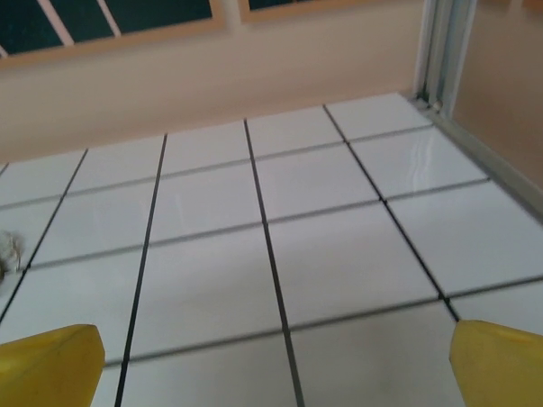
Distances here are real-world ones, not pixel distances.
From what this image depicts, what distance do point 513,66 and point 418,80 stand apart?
0.441 ft

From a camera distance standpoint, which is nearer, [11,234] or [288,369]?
[288,369]

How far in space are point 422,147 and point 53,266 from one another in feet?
1.146

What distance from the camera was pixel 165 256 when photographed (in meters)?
0.278

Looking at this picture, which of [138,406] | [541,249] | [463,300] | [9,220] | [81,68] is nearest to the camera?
[138,406]

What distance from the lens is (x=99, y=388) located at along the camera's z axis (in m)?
0.201

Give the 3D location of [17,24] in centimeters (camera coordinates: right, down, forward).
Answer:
(-27.2, -19.1, 37.9)

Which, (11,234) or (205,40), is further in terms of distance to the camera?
(205,40)

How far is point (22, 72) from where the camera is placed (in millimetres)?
404

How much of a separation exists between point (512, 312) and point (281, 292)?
0.454 ft

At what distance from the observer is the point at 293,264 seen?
0.839 feet

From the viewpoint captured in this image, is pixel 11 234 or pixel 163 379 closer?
pixel 163 379

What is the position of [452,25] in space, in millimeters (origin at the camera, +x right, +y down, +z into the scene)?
(213, -209, 420)

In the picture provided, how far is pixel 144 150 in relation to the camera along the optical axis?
41.6 centimetres

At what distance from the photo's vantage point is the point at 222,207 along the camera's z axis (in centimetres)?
31.7

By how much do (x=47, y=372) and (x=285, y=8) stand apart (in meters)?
0.432

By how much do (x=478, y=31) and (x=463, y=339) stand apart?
427 millimetres

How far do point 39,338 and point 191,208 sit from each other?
243mm

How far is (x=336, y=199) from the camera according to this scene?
1.001 ft

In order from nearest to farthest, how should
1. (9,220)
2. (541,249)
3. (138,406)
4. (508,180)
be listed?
1. (138,406)
2. (541,249)
3. (508,180)
4. (9,220)

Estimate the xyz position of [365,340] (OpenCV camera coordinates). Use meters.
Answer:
(0.054, 0.080, 0.204)

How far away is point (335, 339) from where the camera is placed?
20.8 centimetres

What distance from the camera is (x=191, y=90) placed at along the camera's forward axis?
44.8 centimetres
